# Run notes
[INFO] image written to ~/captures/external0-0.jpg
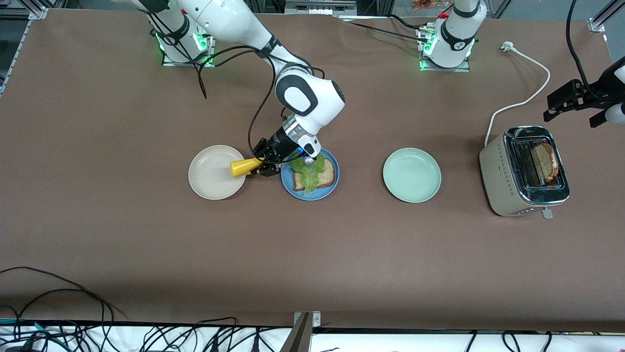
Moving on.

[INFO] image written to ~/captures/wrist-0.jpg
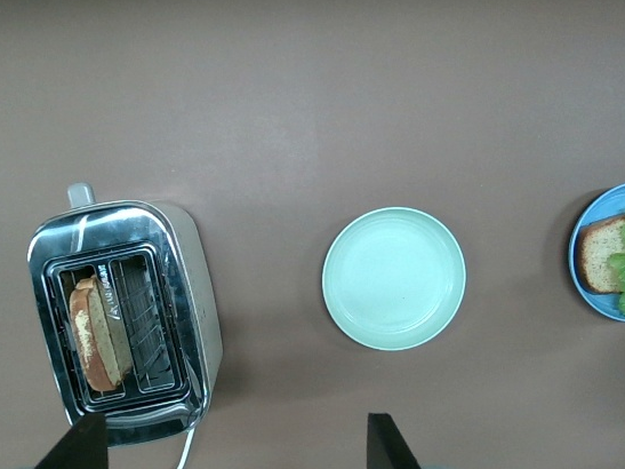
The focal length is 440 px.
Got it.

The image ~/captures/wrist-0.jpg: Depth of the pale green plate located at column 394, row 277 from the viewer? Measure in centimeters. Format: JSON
{"answer_cm": 62.0}

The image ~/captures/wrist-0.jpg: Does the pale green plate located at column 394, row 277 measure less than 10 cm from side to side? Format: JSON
{"answer": false}

